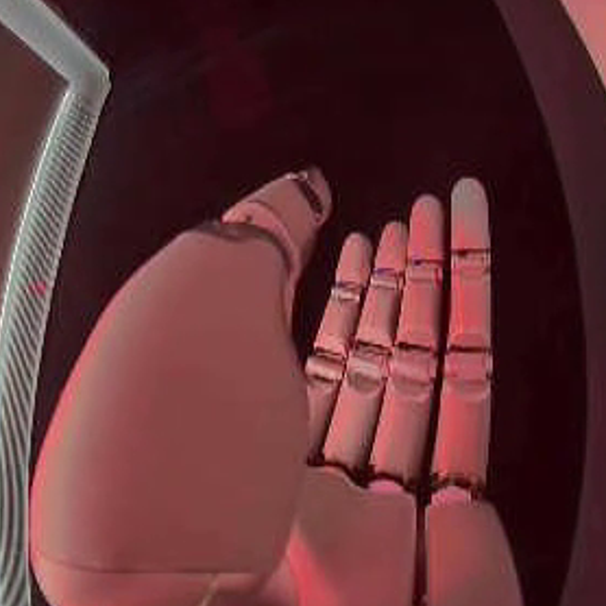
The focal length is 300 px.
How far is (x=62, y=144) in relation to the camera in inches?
44.76

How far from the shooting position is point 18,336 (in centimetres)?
98.4

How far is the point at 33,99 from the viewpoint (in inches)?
38.34

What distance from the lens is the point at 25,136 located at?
3.147ft

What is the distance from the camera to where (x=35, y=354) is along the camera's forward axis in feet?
3.478

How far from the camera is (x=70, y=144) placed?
1.181 metres
